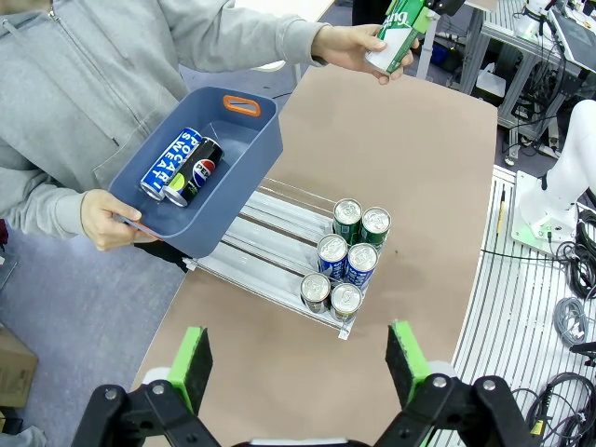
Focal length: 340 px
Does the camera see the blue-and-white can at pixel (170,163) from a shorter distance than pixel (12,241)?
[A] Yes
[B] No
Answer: A
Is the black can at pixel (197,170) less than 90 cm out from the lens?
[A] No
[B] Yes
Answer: B
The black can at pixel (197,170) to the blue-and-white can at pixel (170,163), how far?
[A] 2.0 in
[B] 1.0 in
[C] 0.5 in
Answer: A
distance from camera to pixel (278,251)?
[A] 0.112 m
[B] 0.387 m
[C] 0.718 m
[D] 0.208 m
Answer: C
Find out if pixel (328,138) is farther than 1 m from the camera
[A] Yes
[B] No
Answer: B
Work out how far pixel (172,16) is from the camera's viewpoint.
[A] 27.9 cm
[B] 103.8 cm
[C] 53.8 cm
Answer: C
